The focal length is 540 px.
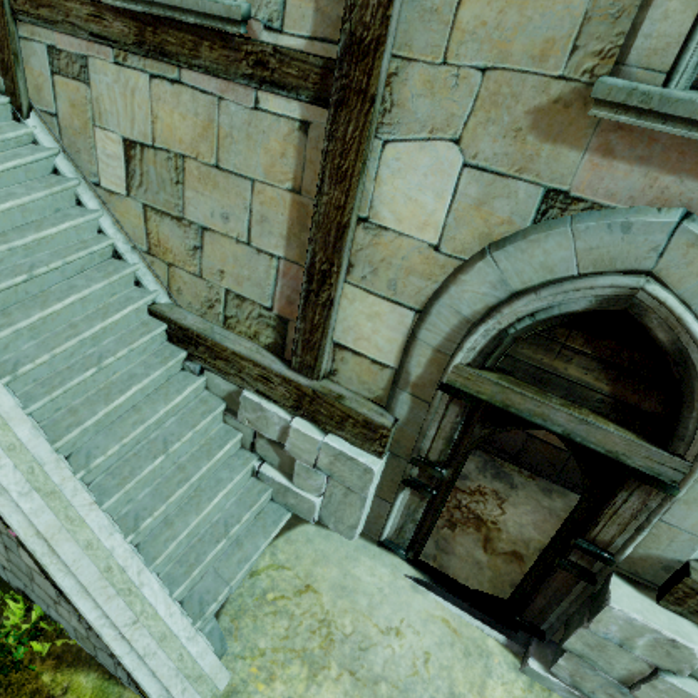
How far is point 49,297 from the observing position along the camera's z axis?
4.99 metres

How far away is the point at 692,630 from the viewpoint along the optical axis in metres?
4.40

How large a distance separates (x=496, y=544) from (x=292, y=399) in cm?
293

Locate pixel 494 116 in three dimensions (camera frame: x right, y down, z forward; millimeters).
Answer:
(898, -1476, 3628)

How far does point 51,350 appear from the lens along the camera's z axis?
4.73 metres

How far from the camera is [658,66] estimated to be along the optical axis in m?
3.15

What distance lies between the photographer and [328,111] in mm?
3971

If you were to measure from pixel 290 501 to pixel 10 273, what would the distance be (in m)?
3.71

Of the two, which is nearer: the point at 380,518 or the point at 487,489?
the point at 380,518

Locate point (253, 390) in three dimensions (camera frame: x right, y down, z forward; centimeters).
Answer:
(-104, 45, 558)

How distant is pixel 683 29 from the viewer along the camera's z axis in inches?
120

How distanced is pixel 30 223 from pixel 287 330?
287 cm

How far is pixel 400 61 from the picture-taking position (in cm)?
371

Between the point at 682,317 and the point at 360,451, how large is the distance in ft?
9.20

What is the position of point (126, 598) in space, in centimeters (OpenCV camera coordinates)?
(-192, 215, 432)

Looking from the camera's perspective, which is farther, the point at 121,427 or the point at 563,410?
the point at 121,427

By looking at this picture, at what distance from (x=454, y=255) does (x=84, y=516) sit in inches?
146

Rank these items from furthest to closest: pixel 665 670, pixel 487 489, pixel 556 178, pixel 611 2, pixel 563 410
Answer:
pixel 487 489
pixel 665 670
pixel 563 410
pixel 556 178
pixel 611 2

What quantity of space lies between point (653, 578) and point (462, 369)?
90.8 inches

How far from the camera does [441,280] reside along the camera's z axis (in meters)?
4.31

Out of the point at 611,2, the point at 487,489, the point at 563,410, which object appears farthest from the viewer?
the point at 487,489

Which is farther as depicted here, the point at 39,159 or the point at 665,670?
the point at 39,159

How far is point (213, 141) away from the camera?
183 inches
